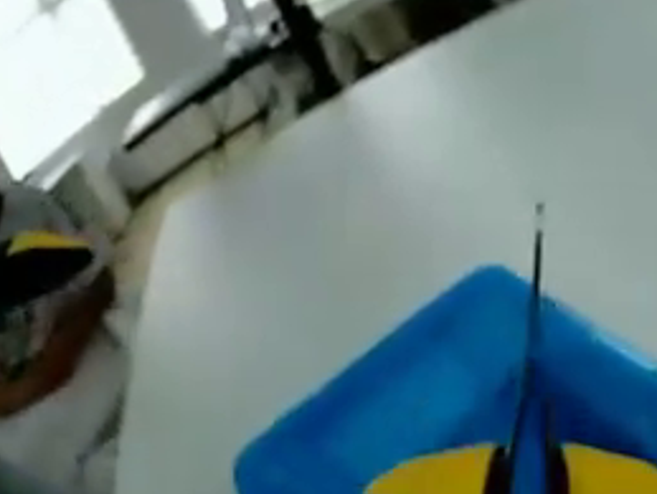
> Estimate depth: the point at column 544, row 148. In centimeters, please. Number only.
33.3
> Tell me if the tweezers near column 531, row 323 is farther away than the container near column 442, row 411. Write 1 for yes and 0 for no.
0
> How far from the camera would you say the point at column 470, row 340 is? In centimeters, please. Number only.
18.9
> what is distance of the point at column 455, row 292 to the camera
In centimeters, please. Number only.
18.6
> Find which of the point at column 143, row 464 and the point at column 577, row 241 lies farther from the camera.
point at column 143, row 464
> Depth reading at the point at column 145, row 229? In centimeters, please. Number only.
375.2
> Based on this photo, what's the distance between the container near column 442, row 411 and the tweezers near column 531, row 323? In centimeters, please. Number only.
5.2
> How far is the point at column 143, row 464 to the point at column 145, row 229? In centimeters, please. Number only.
366.0
